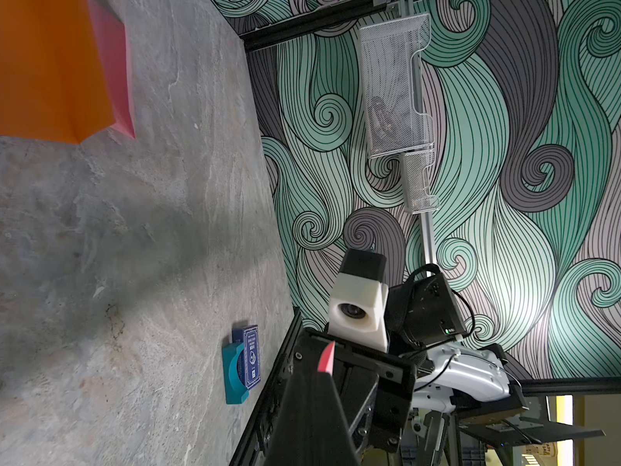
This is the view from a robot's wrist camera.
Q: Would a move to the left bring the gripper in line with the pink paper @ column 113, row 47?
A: Yep
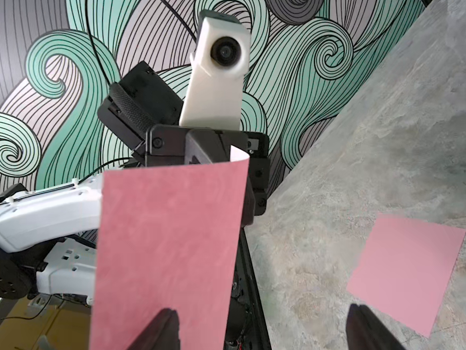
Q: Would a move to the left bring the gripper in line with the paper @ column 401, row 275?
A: Nope
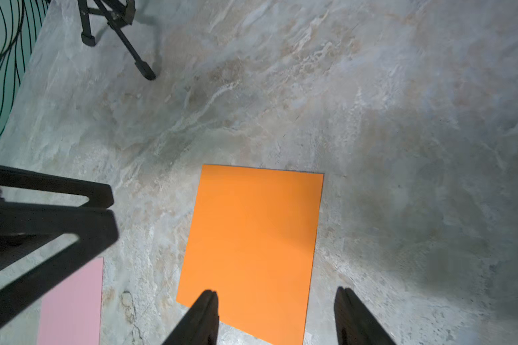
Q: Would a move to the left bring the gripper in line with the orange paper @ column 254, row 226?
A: Yep
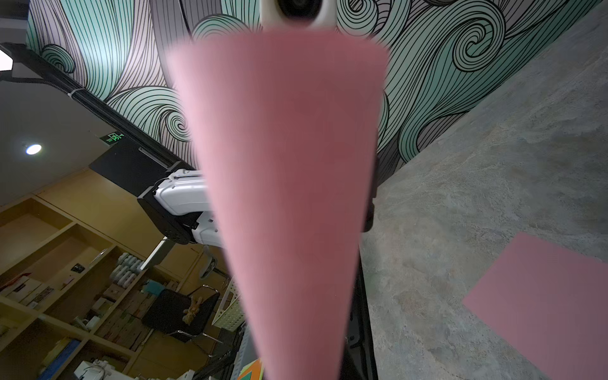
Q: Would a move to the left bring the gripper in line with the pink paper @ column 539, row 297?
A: Nope
